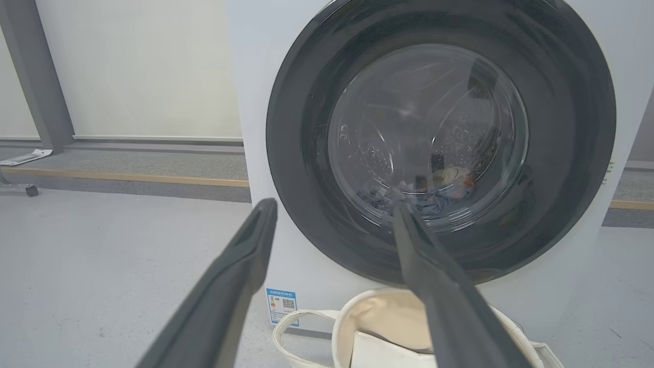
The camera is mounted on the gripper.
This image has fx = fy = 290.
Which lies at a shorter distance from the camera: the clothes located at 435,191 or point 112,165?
the clothes located at 435,191
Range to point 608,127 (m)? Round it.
approximately 0.35 metres
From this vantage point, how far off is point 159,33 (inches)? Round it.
approximately 60 inches
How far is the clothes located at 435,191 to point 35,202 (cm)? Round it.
approximately 199 centimetres
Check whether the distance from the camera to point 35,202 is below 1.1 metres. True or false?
false
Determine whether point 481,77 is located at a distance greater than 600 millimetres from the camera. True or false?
false
